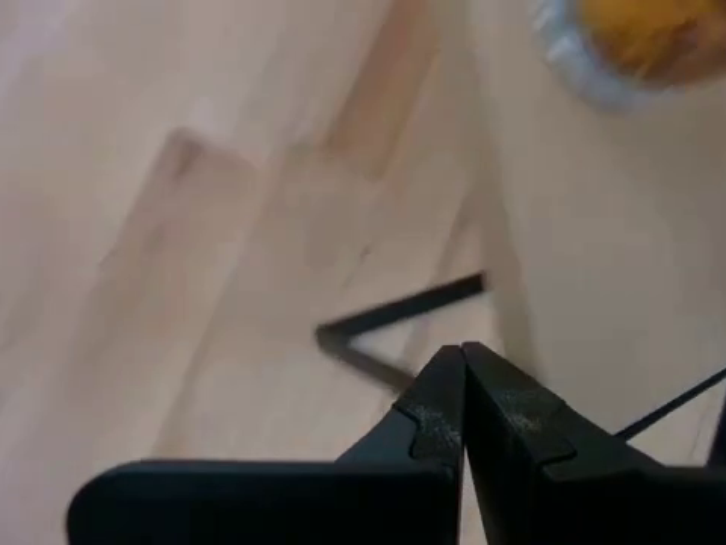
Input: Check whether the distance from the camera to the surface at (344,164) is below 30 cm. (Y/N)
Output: Y
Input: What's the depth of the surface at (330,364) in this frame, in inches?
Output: 8.8
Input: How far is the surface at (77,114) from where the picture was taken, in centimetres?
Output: 18.3
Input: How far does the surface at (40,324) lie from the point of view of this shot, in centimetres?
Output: 18.2
